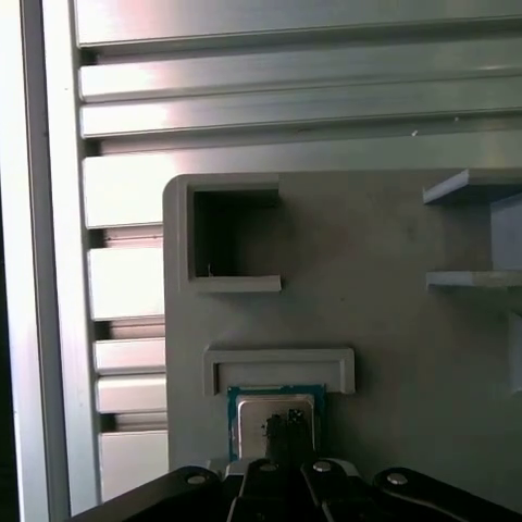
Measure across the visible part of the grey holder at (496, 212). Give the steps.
Real span ~ 3.7 cm
Opposite edges: (495, 171), (500, 286)
Span in the image = sqrt((500 - 495)**2 + (286 - 171)**2) = 115 px
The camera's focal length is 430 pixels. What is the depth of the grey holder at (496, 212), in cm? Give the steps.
Depth = focal length * real span / span in the image = 430 * 3.7 / 115 = 13.8 cm
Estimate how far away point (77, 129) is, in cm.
18.8
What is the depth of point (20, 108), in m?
0.187
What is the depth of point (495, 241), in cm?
17.3
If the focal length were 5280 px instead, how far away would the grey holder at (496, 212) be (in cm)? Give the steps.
Depth = focal length * real span / span in the image = 5280 * 3.7 / 115 = 169.9 cm
